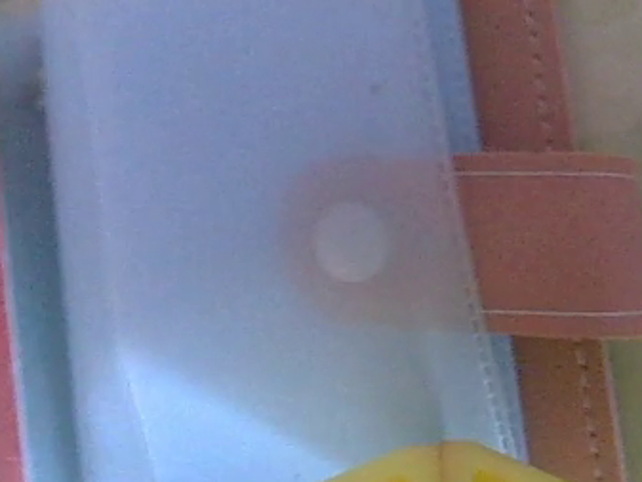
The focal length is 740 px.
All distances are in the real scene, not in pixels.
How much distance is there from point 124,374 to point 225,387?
0.015 m

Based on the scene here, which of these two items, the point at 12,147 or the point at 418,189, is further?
the point at 12,147

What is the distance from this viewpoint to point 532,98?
0.097 metres

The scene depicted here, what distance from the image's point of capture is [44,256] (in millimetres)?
113

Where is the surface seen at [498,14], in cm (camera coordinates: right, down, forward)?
(2.4, -3.1, 9.8)

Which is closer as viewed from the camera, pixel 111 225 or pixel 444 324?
pixel 444 324

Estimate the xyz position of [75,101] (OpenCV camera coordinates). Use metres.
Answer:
(-0.034, -0.020, 0.110)

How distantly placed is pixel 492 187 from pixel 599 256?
15 mm

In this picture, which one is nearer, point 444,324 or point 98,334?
point 444,324

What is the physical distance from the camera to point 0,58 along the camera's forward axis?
115 millimetres

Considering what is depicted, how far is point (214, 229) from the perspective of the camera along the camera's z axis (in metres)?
0.101

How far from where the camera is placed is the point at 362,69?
0.297 feet

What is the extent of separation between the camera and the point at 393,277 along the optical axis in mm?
90

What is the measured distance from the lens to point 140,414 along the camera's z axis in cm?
10.6

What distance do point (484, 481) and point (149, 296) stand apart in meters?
0.051

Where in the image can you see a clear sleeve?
[252, 172]

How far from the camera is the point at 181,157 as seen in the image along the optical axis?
10.3cm
